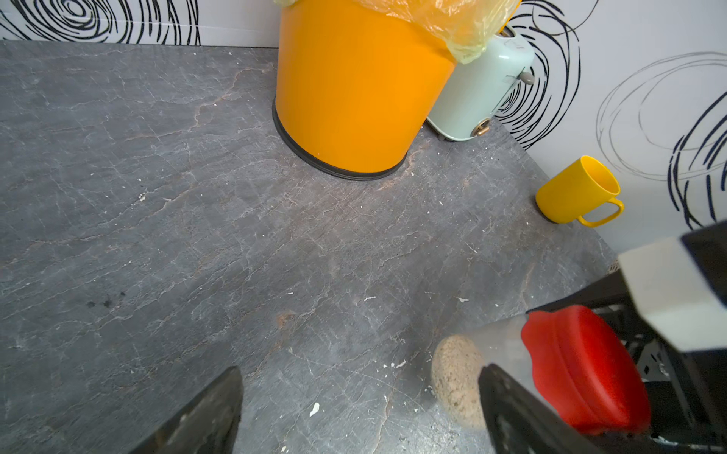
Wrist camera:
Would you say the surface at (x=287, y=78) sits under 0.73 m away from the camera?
yes

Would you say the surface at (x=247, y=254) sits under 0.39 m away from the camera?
yes

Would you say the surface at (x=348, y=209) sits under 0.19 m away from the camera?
no

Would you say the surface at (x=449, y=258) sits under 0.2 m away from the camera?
no

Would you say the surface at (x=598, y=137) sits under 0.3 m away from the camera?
no

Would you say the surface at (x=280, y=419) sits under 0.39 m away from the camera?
yes

